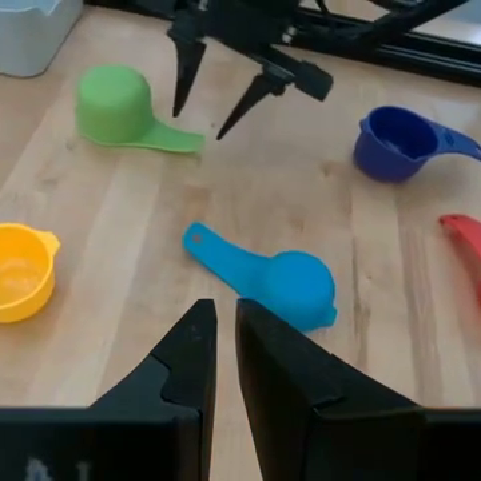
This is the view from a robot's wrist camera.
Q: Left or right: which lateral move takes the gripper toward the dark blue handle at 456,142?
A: right
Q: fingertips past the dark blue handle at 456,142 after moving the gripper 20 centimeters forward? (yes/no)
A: no
